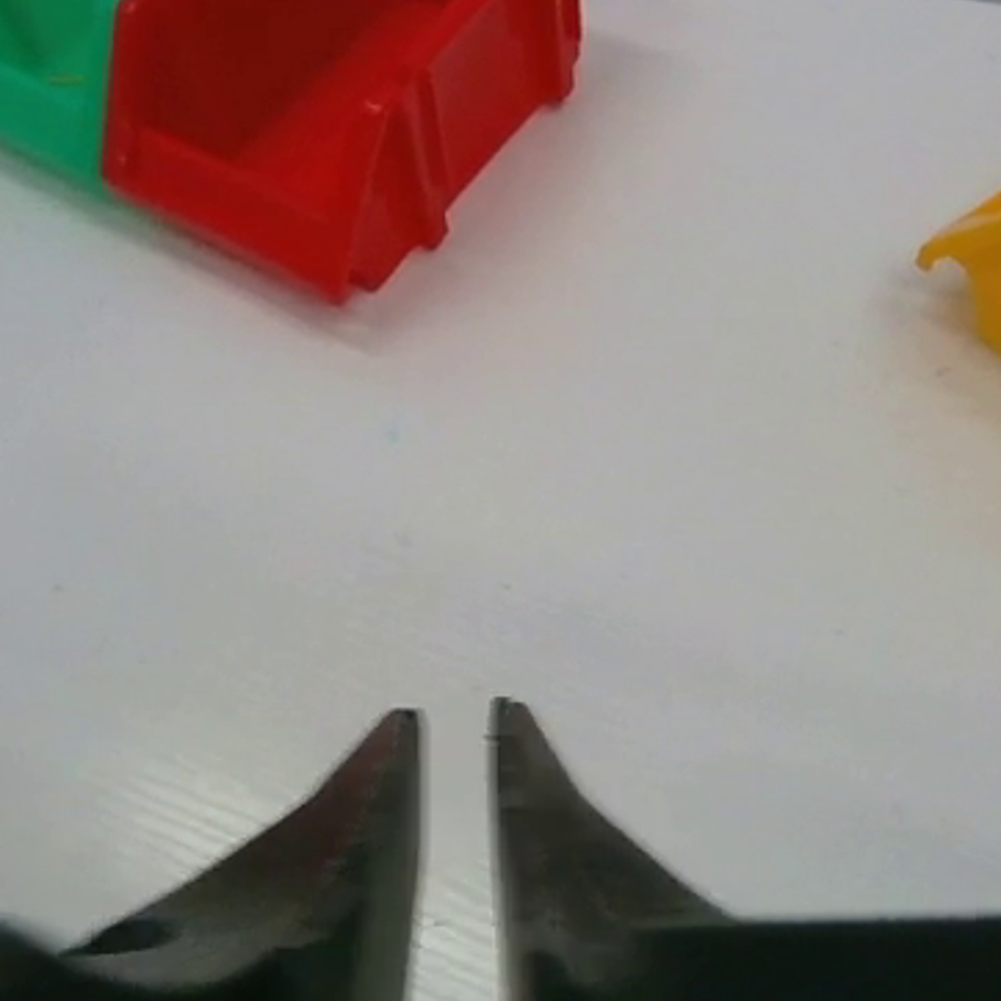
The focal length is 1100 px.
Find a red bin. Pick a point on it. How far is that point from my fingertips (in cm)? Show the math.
Where the fingertips would meet: pixel (456, 733), depth ~ 14.9 cm
Red bin: pixel (319, 73), depth ~ 46.5 cm
Forward = object depth - fingertip depth = 46.5 - 14.9 = 31.6 cm
Right of the fingertips ~ -7.0 cm
Down from the fingertips ~ -24.1 cm
Straight-line distance = sqrt(forward**2 + right**2 + down**2) = sqrt(31.6**2 + (-7.0)**2 + (-24.1)**2) = 40.4 cm
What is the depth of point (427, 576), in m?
0.354
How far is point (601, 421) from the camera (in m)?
0.374
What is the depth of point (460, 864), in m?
0.310
